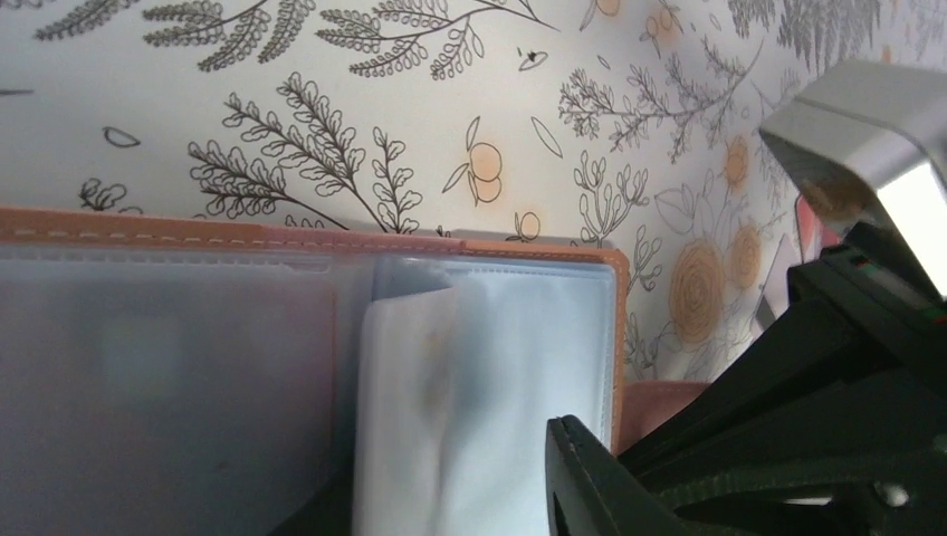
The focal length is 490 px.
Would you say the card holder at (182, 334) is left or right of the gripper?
Left
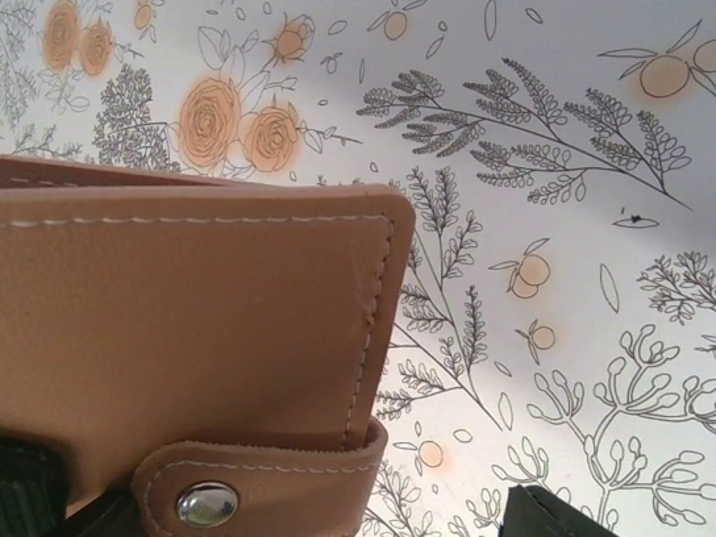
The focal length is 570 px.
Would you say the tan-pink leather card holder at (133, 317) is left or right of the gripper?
Left
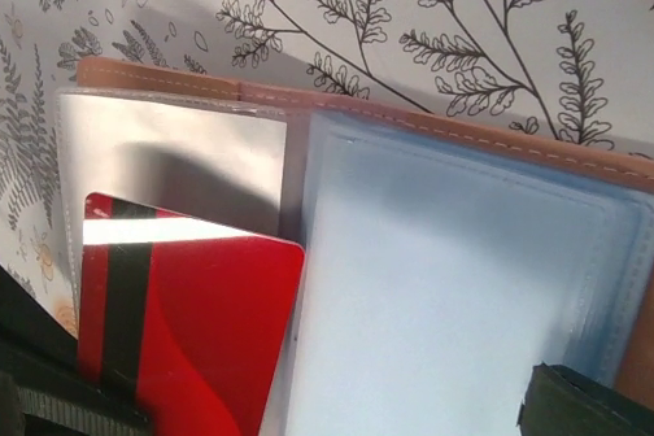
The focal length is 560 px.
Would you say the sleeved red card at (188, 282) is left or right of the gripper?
Left
